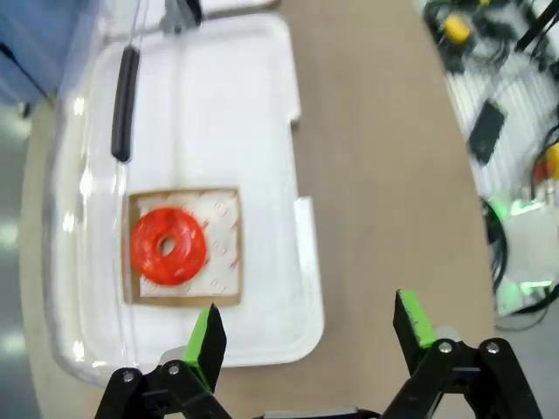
| more distant: the paper liner near (214, 240) or the spot at pixel (5, 185) | the spot at pixel (5, 185) |
| depth at the red-glazed donut near (168, 247) | 34cm |
| the spot at pixel (479, 277)–the red-glazed donut near (168, 247) distance | 40cm |
| camera-nearest of the spot at pixel (196, 27) and the spot at pixel (526, 67) | the spot at pixel (196, 27) |
| depth of the spot at pixel (278, 319) | 35cm |
| line length the paper liner near (214, 240) to the spot at pixel (278, 319) | 12cm |
| the spot at pixel (422, 207) z-depth | 38cm |
| the spot at pixel (479, 277) distance from lens | 36cm |
